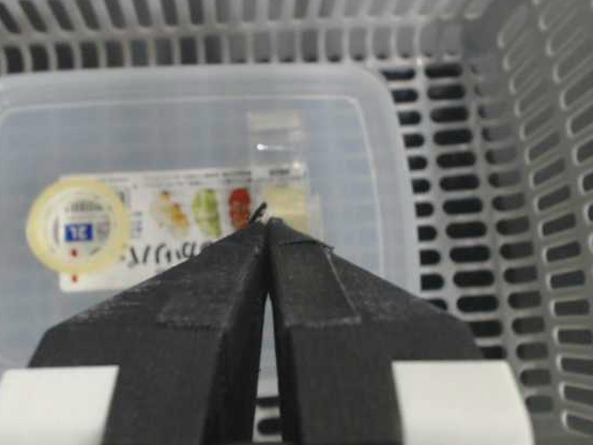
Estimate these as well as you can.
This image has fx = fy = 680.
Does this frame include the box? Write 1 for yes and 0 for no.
1
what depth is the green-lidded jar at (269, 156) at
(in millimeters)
No green-lidded jar visible
